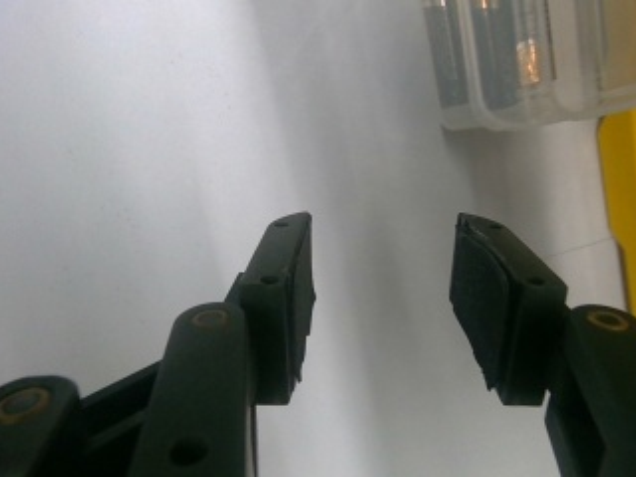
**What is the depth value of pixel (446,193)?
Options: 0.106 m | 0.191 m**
0.191 m

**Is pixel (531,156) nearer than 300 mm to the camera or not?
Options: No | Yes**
Yes

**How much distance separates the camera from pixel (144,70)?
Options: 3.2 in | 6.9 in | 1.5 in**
6.9 in

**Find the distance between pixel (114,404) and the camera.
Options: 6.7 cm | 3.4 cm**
6.7 cm

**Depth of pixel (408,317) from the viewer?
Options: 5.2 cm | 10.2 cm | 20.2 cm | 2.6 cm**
20.2 cm

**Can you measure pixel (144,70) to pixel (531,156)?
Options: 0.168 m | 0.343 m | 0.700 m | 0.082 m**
0.168 m

